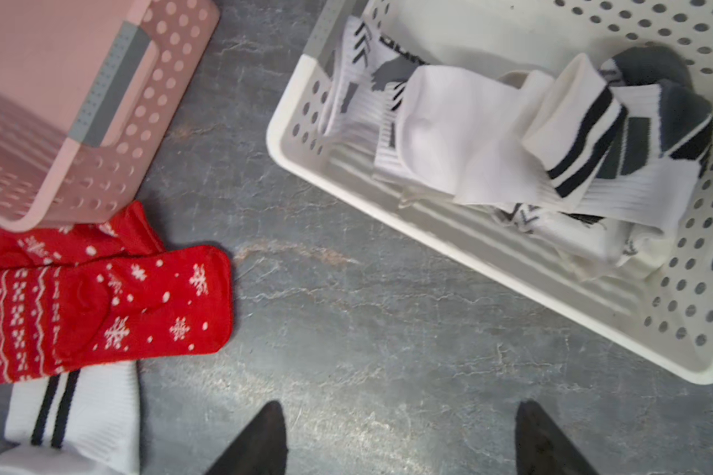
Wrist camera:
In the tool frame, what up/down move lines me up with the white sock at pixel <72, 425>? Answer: down by 0.182 m
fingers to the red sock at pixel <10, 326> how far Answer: 0.357 m
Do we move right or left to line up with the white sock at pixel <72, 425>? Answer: left
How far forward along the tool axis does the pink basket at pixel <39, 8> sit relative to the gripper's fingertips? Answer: 0.303 m
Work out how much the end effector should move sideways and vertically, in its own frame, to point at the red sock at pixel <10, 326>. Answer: left by 0.301 m, down by 0.112 m
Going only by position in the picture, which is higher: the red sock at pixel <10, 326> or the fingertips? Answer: the red sock at pixel <10, 326>
